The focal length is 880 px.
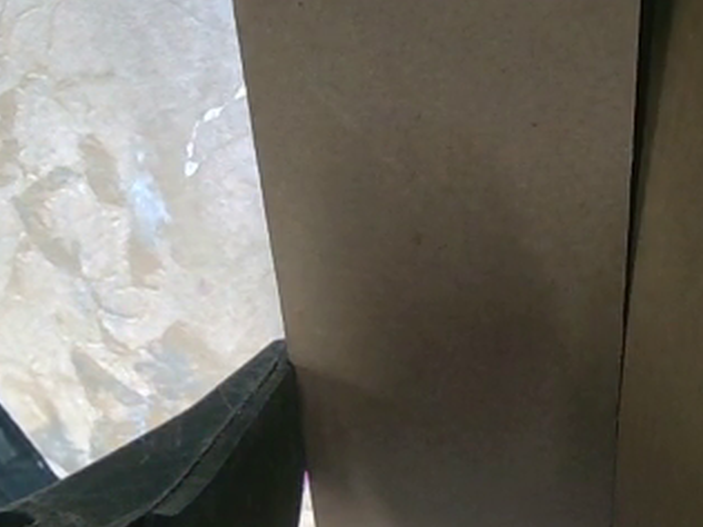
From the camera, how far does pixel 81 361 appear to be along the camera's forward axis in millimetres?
254

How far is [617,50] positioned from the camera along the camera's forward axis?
3.74 inches

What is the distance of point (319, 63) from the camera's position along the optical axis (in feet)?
0.354

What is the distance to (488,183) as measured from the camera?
0.356 feet

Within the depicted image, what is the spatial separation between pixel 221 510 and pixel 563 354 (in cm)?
5.0

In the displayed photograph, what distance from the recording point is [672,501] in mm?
94

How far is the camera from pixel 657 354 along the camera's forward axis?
0.101 metres

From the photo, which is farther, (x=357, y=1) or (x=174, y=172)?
(x=174, y=172)

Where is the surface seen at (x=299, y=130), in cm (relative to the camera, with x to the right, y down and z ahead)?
(-0.6, -1.7, 11.3)

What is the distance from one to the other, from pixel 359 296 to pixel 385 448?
0.090 feet

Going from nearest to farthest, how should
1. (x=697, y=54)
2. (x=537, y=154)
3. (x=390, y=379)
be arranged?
(x=697, y=54)
(x=537, y=154)
(x=390, y=379)

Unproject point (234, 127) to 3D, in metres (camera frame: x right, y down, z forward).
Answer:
(-0.028, -0.033, 0.215)

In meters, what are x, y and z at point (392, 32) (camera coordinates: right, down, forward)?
(0.005, -0.027, 0.103)

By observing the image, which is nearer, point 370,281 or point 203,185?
point 370,281

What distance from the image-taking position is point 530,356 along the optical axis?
0.392 ft

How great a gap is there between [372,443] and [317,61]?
6.0 cm

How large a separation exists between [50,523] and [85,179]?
0.164 metres

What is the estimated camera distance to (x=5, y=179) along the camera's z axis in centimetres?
23.0

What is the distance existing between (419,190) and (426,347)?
0.025 metres

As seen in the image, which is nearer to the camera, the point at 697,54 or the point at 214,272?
the point at 697,54

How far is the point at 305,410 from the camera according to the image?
13.7 cm

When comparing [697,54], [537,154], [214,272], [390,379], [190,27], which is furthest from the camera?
[214,272]

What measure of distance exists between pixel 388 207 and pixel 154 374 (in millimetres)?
154
